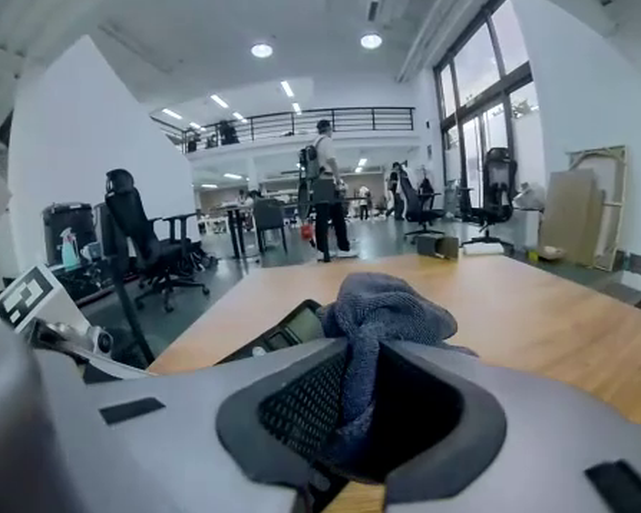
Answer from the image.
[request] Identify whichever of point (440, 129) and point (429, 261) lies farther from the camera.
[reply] The more distant is point (440, 129).
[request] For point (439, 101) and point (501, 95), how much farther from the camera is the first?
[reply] It's 2.09 meters deeper.
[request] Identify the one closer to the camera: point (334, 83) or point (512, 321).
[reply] Point (512, 321) is the nearer one.
